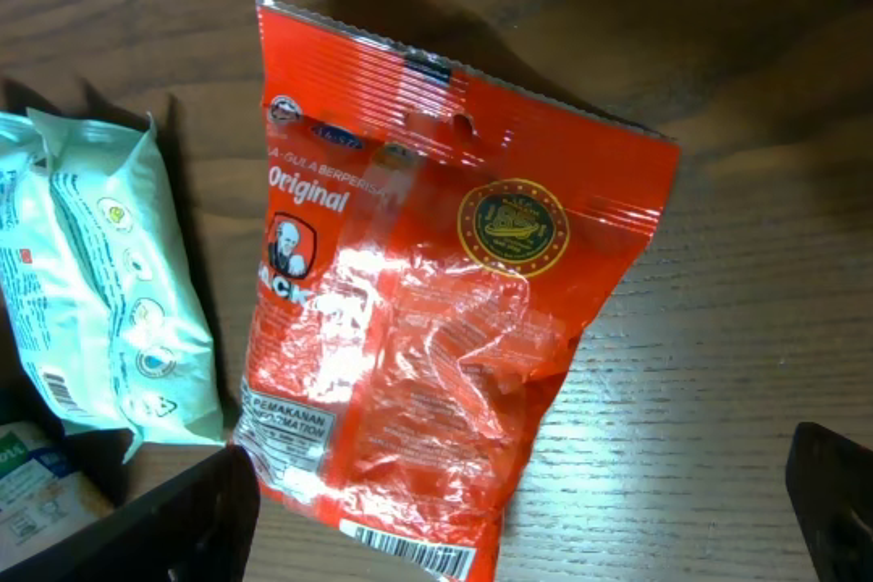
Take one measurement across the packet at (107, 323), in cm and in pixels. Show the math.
Physical size ≈ 12.2 cm
Edge pixels: (52, 117), (140, 442)
Size in pixels = √((140 - 52)² + (442 - 117)²) = 337 px
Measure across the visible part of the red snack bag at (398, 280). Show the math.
Physical size ≈ 14.0 cm
Edge pixels: (314, 517), (474, 71)
Size in pixels = √((474 - 314)² + (517 - 71)²) = 474 px
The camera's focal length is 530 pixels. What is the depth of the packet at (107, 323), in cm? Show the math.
Distance from the camera = focal length · physical size / size in pixels = 530 · 12.2 / 337 = 19.2 cm
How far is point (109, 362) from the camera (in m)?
0.191
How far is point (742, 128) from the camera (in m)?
0.136
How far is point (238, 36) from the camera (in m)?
0.164
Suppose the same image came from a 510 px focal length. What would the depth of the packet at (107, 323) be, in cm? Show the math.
Distance from the camera = focal length · physical size / size in pixels = 510 · 12.2 / 337 = 18.5 cm
